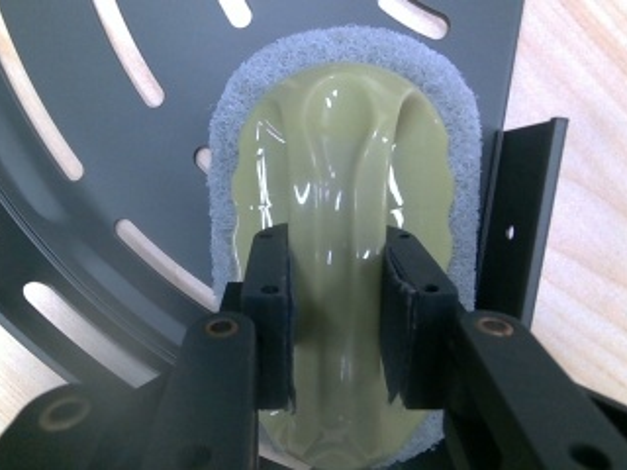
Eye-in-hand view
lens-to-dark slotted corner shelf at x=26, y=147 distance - 15.0 centimeters
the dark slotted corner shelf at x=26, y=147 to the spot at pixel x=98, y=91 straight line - 3.5 centimeters
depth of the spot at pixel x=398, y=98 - 9.3 centimeters
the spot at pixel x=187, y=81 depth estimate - 14.6 centimeters
